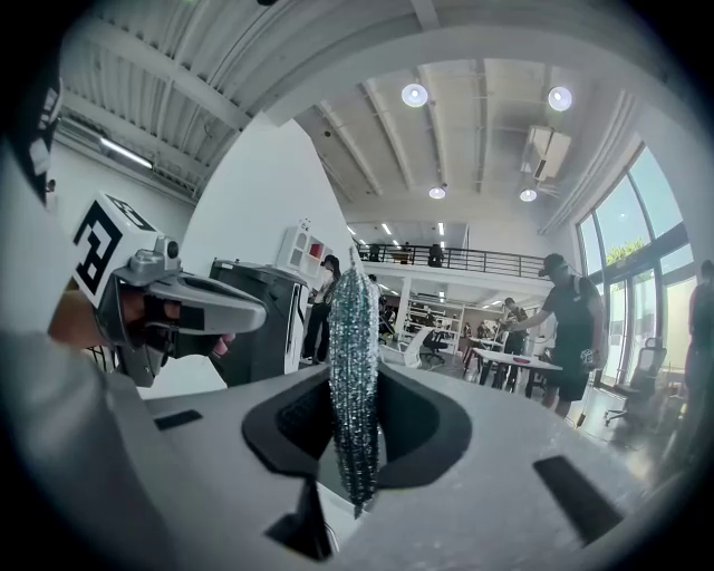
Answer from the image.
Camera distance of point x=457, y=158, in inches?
143.3
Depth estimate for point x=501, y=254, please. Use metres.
4.299
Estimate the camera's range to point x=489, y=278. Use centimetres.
430.8
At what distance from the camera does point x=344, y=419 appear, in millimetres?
71
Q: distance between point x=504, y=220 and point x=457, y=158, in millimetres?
2490
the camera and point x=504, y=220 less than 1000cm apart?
yep
